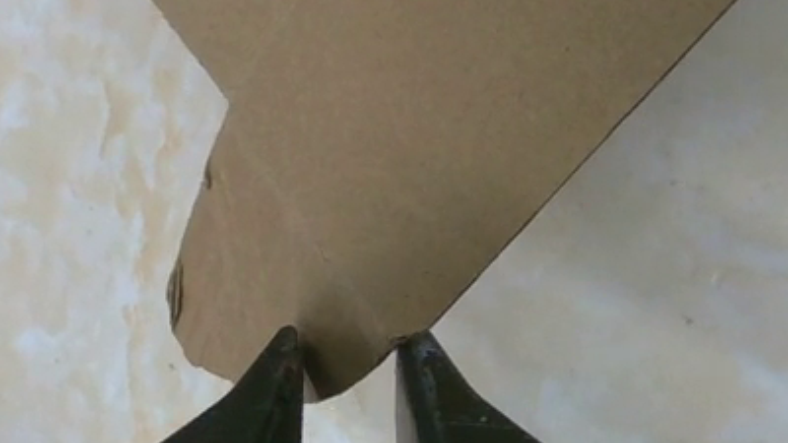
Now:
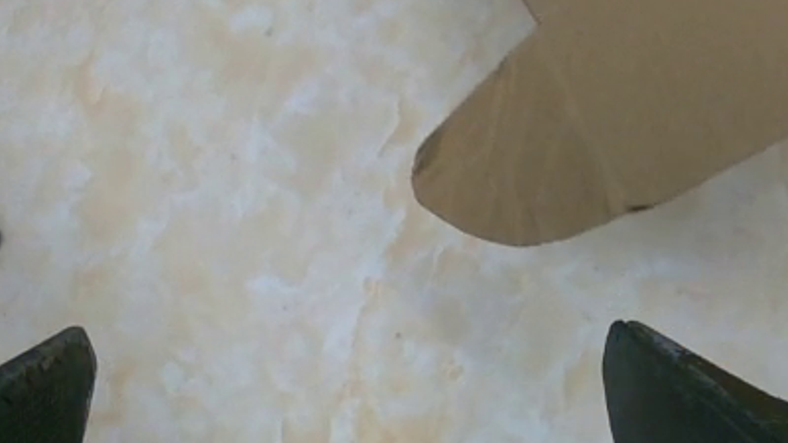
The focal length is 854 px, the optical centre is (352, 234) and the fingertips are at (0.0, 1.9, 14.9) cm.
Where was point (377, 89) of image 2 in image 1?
[80, 76]
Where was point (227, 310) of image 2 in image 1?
[5, 378]
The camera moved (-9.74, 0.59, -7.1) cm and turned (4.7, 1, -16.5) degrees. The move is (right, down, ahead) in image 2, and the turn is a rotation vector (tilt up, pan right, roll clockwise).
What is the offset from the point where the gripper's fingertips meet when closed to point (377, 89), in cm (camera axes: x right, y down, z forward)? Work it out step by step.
Same point in image 1: (80, 76)
Lens distortion: small
Corrected for the turn = (80, 76) rotated by (-4.7, -1, 16.5) degrees = (114, 74)
Disparity in x = 114 - 377 = -263 px
Pixels from centre = 114 - 352 = -238 px
Depth = (focal length · move right - pixels from centre · move ahead) / disparity = (854 · (-9.74) - (-238) · (-7.1)) / (-263) = (-8317.96 - 1689.8) / (-263) = -10007.76 / (-263) = 38.1 cm
Right of the camera = (x - centre x) · depth / focal length = (377 - 352) · 38.1 / 854 = 1.1 cm
Down from the camera = (y - centre y) · depth / focal length = (89 - 234) · 38.1 / 854 = -6.5 cm
Offset = (right, down, depth) - fingertips = (1.1, -6.5, 38.1) - (0.0, 1.9, 14.9) = (1.1, -8.4, 23.2) cm
Between the fingers? no
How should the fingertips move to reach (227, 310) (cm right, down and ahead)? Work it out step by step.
Same point in image 1: (5, 378)
Lens distortion: small
Corrected for the turn = (5, 378) rotated by (-4.7, -1, 16.5) degrees = (-54, 342)
Disparity in x = -54 - 227 = -281 px
Pixels from centre = -54 - 352 = -406 px
Depth = (focal length · move right - pixels from centre · move ahead) / disparity = (854 · (-9.74) - (-406) · (-7.1)) / (-281) = (-8317.96 - 2882.6) / (-281) = -11200.56 / (-281) = 39.9 cm
Right of the camera = (x - centre x) · depth / focal length = (227 - 352) · 39.9 / 854 = -5.8 cm
Down from the camera = (y - centre y) · depth / focal length = (310 - 234) · 39.9 / 854 = 3.6 cm
Offset = (right, down, depth) - fingertips = (-5.8, 3.6, 39.9) - (0.0, 1.9, 14.9) = (-5.8, 1.7, 25.0) cm
Between the fingers? no
